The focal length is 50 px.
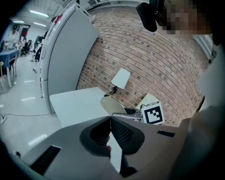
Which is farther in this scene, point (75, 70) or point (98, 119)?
point (75, 70)

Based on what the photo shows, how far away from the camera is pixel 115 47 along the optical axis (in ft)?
1.999

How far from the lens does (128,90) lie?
2.144 ft

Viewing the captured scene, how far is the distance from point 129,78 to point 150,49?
464mm

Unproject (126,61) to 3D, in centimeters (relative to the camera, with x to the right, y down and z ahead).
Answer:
(18.7, -35.8, 59.9)

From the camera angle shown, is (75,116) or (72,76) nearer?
(75,116)

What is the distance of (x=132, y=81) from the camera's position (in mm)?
621

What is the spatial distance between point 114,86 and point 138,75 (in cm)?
33.9

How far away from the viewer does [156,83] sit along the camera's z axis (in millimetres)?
519

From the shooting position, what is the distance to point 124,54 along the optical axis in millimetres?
592

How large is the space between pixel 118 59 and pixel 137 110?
0.642 m

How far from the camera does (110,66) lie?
68.2 centimetres

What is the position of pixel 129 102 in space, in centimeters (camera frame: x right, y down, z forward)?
(23.2, 16.1, 67.4)

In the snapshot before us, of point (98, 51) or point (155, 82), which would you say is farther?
point (98, 51)

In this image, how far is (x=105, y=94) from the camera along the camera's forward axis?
659 millimetres

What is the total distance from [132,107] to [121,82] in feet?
1.273

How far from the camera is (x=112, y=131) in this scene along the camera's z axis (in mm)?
95
